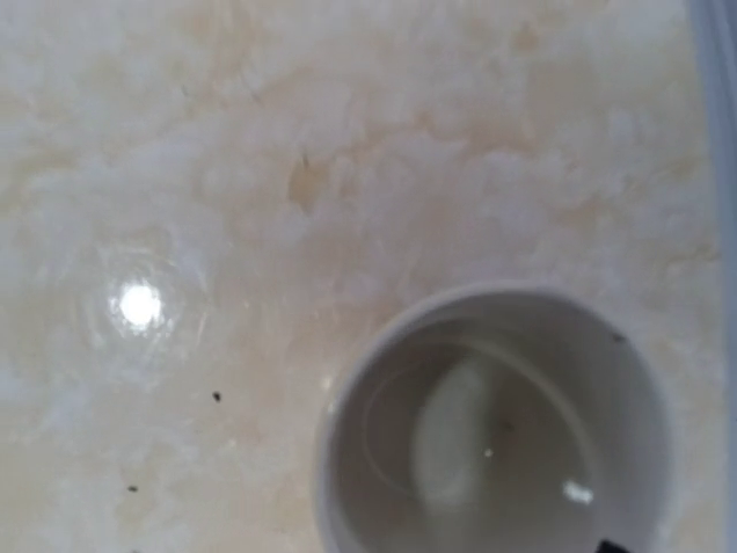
pixel (581,273) depth estimate: 23 centimetres
pixel (501,102) z-depth: 23 centimetres
pixel (121,466) z distance from camera: 20 centimetres
